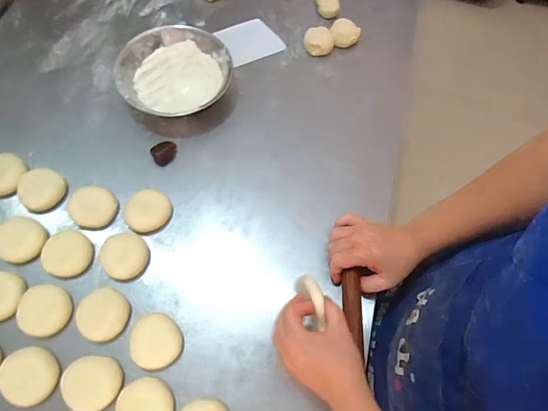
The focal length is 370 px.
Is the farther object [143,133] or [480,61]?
[480,61]

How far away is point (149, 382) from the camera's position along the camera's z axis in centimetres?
47.1

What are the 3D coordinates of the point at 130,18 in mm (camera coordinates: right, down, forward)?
(-286, -373, 734)

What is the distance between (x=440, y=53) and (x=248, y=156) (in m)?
1.68

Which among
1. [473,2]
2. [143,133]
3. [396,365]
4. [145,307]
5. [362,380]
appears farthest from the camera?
[473,2]

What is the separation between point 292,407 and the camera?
48.9 cm

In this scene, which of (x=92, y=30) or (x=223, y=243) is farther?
(x=92, y=30)

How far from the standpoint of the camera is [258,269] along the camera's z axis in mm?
556

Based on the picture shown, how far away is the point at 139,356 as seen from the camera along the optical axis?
0.47 metres

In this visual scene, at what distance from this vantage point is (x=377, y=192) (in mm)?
646

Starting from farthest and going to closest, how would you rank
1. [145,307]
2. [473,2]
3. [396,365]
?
[473,2] > [145,307] > [396,365]

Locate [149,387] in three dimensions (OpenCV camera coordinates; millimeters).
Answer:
(-158, 230, 467)

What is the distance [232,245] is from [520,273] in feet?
1.31

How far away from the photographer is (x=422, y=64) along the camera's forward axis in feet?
6.07

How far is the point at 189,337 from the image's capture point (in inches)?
19.67

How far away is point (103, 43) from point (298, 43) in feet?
1.22

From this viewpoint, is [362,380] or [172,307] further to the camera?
[172,307]

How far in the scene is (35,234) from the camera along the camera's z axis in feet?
1.79

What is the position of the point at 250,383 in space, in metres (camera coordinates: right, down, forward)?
(-0.032, 0.235, 0.487)

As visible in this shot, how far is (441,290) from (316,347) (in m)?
0.16

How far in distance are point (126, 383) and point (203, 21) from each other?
25.88 inches

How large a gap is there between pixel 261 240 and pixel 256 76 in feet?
1.03

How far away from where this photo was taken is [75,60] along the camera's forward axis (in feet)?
2.24
